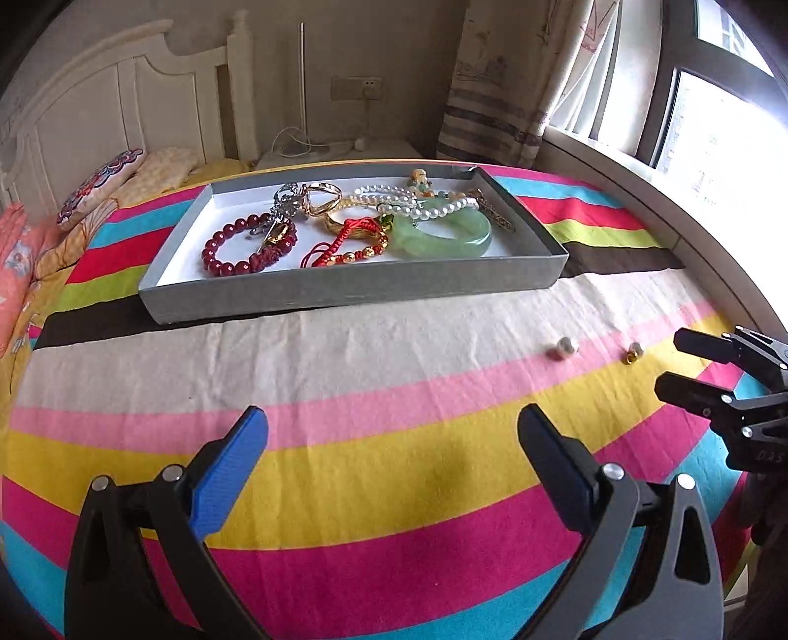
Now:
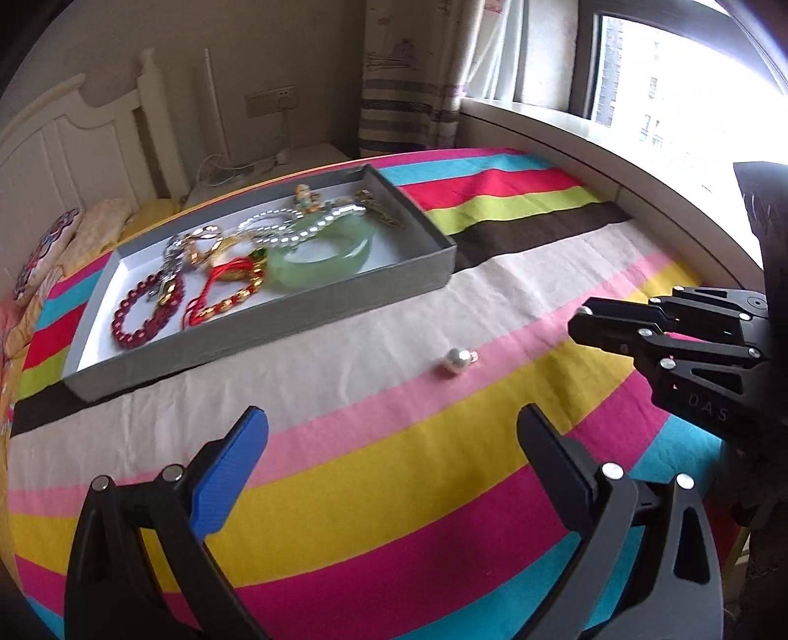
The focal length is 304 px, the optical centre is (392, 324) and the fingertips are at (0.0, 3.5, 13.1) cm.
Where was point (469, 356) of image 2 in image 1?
[575, 346]
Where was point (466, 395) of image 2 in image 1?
[570, 377]
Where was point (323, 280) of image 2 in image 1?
[453, 256]
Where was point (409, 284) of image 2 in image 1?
[525, 278]
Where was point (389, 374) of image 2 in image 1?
[512, 349]
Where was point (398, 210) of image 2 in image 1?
[509, 214]
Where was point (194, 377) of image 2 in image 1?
[310, 319]
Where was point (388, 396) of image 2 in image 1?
[511, 367]
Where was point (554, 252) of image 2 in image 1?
[627, 281]
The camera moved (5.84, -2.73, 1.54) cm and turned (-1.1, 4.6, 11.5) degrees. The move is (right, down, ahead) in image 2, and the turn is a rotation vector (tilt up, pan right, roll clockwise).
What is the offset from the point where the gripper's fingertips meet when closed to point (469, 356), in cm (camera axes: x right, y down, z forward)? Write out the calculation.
In image 1: (575, 346)
Lens distortion: too large to triangulate
Depth ≈ 15.0 cm
Right of the camera = (x - centre x) · depth / focal length = (469 - 392) · 15.0 / 304 = 3.8 cm
Down from the camera = (y - centre y) · depth / focal length = (356 - 324) · 15.0 / 304 = 1.6 cm
From the fingertips = (right, down, depth) - fingertips = (3.8, 1.6, 15.0) - (0.0, 3.5, 13.1) = (3.8, -1.9, 1.9) cm
Between the fingers? no
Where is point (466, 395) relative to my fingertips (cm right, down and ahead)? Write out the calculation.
In image 1: (570, 377)
Lens distortion: too large to triangulate
Depth ≈ 14.7 cm
Right of the camera ≈ 3.7 cm
Down from the camera ≈ 3.6 cm
From the fingertips = (right, down, depth) - fingertips = (3.7, 3.6, 14.7) - (0.0, 3.5, 13.1) = (3.7, 0.1, 1.6) cm
Between the fingers? no
